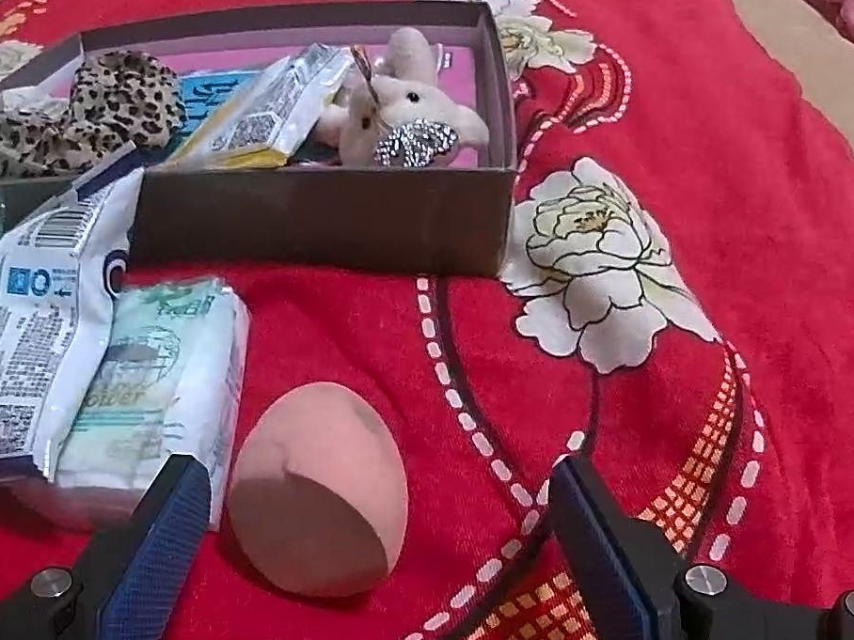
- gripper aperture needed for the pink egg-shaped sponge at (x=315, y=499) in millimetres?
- Around 39 millimetres, I'd say.
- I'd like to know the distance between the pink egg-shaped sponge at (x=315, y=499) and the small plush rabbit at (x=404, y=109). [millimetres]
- Roughly 136 millimetres.
